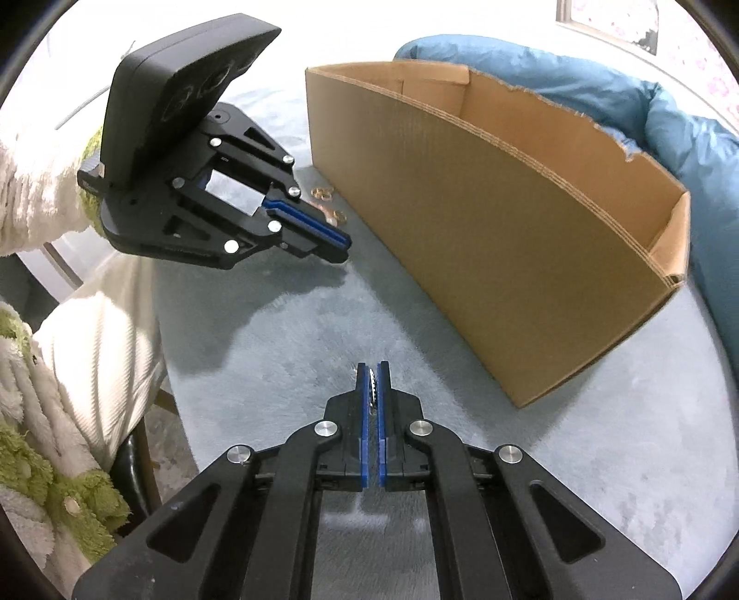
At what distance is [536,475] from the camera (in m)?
0.052

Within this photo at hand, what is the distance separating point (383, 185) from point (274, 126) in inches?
12.43

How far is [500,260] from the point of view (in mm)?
97

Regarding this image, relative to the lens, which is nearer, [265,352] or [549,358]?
[549,358]

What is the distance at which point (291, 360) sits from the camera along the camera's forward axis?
14.4cm

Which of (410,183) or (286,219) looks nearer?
(410,183)

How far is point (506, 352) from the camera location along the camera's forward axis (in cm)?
11.7

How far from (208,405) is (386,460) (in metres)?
0.113

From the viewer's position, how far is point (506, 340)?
0.114m

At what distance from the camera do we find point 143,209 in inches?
3.72

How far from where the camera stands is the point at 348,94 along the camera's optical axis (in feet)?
0.429

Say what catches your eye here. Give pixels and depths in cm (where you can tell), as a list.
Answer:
- chain (373, 389)
- box (509, 258): 9.1 cm
- white ribbed cushion (92, 350)

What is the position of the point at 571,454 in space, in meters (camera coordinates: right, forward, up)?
(0.107, 0.113, -0.083)

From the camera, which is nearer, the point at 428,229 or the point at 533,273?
the point at 533,273

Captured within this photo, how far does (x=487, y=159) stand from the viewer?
0.077m

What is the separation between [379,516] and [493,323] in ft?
0.330

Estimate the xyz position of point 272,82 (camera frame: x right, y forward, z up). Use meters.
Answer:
(-0.284, 0.557, 0.601)

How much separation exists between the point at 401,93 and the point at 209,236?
0.257 metres
